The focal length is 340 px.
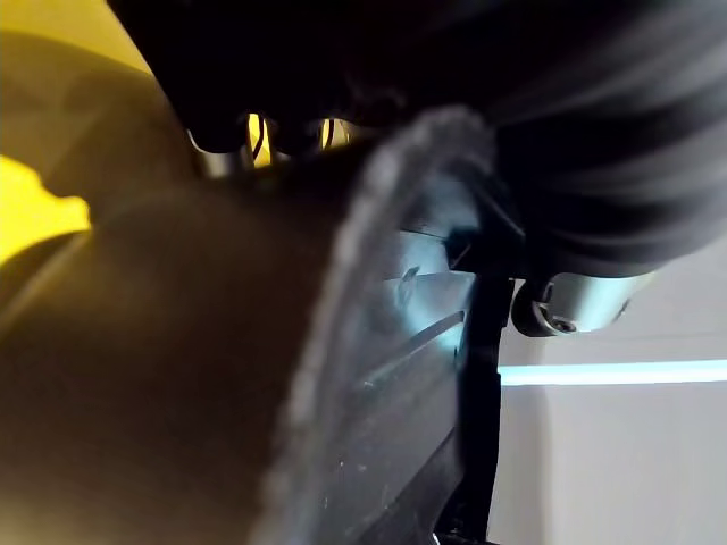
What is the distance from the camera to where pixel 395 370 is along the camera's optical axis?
0.083 meters

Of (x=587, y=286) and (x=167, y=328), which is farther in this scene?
(x=587, y=286)

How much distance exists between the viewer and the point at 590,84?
4.2 centimetres

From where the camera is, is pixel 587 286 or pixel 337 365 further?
pixel 587 286

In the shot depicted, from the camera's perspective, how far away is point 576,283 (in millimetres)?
84

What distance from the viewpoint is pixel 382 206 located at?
68 mm

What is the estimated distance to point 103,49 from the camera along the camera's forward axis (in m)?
0.076

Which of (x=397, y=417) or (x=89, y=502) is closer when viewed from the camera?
(x=89, y=502)

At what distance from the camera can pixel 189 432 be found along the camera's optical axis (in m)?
0.065

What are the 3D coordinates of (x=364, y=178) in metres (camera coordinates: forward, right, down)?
(0.064, -0.002, -0.020)

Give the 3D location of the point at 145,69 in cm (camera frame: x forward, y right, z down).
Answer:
(8.3, -5.5, -5.2)

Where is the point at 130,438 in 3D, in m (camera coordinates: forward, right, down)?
(0.065, -0.046, 0.030)

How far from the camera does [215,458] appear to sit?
0.208ft

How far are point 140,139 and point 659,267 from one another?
11.8 centimetres

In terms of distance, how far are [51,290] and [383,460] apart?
0.078 m

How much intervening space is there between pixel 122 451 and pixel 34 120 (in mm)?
70

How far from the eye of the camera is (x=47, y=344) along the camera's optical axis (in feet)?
0.192

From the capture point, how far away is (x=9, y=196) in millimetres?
67

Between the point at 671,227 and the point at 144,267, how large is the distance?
3.59 inches

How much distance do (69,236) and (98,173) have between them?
1.7cm
